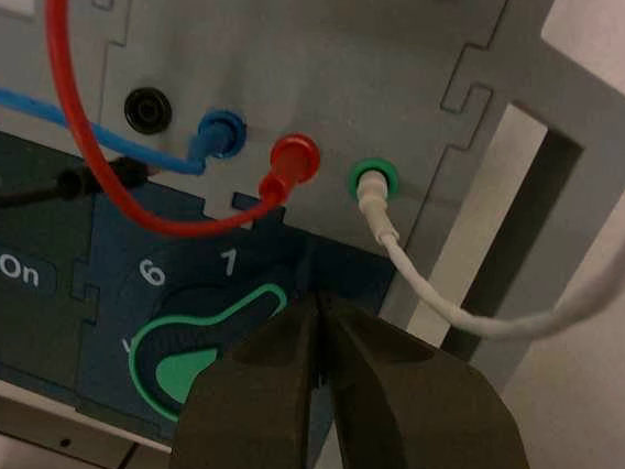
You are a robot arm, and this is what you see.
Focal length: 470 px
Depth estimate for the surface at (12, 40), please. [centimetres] 13.2 centimeters
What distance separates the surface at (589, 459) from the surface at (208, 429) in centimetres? 27.6 centimeters
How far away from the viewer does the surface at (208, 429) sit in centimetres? 7.0 centimeters
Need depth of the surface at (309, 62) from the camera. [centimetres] 12.3 centimeters
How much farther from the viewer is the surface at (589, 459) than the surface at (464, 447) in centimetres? 19.6 centimeters
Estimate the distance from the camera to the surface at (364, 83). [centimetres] 12.3 centimeters
